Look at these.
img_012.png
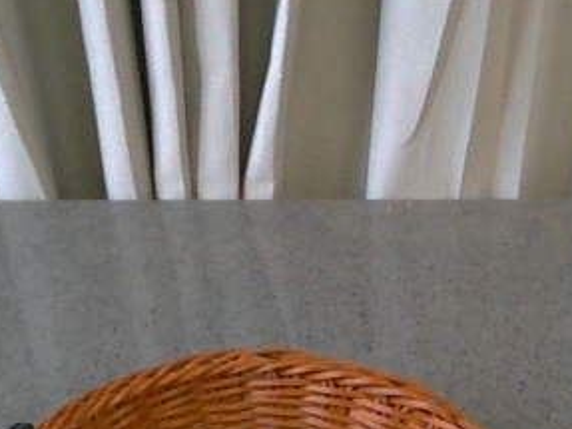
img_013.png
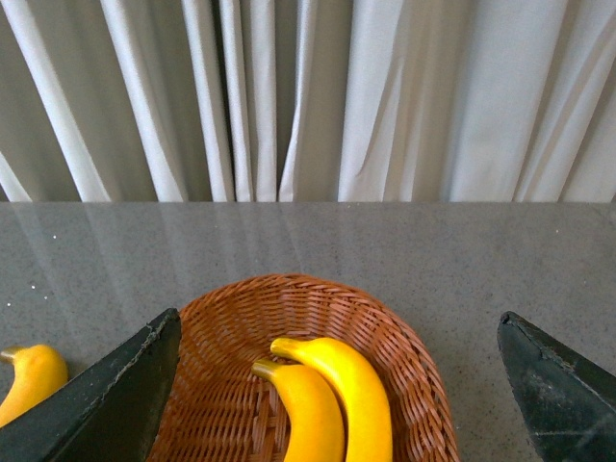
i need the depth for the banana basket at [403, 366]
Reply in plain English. From the viewpoint of this photo, the banana basket at [403, 366] is 31.3 centimetres away.
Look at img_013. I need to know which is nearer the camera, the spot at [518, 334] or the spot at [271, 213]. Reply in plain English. Of the spot at [271, 213] and the spot at [518, 334], the one nearer the lens is the spot at [518, 334].
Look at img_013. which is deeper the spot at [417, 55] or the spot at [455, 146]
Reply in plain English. Checking the spot at [417, 55] against the spot at [455, 146], the farther from the camera turns out to be the spot at [455, 146].
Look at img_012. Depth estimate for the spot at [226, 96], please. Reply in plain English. Relative to the camera, the spot at [226, 96] sits at a depth of 62.5 centimetres.
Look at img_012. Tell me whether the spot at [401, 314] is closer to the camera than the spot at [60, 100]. yes
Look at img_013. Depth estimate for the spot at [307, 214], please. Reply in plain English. Measured from the camera, the spot at [307, 214] is 62.9 centimetres away.
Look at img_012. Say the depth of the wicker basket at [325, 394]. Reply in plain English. The camera sees the wicker basket at [325, 394] at a depth of 37.0 centimetres.
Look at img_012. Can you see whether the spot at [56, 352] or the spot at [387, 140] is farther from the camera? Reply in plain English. In terms of distance to the camera, between the spot at [56, 352] and the spot at [387, 140] the larger belongs to the spot at [387, 140].
